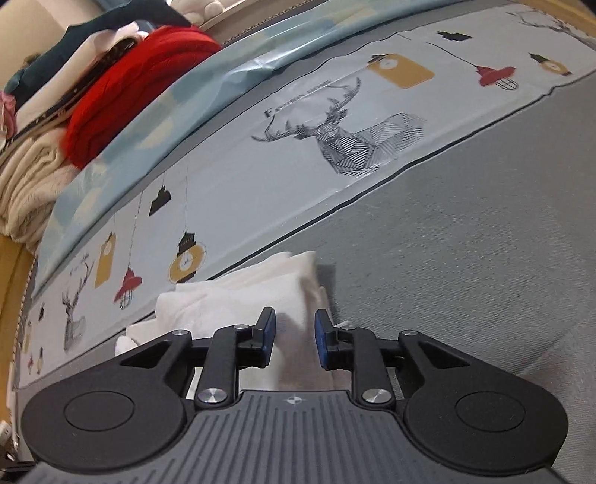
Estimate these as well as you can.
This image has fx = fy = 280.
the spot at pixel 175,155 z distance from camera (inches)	20
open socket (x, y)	not found
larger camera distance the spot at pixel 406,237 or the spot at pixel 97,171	spot at pixel 97,171
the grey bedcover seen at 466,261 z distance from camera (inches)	7
